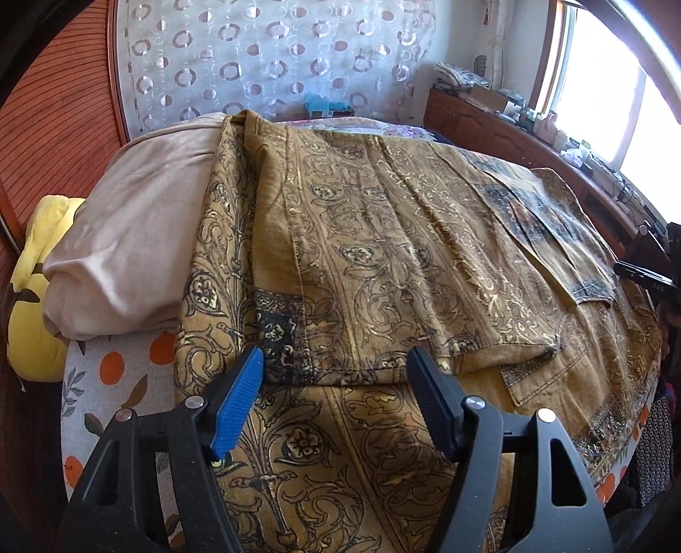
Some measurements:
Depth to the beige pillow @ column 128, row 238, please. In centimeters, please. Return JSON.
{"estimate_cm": 11.9}
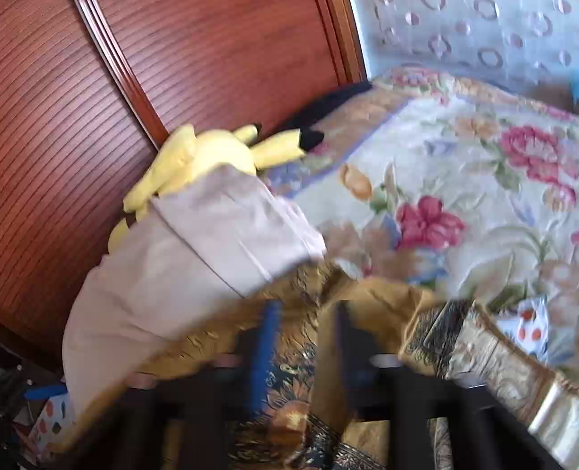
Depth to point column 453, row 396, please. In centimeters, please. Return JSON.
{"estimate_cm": 5.4}
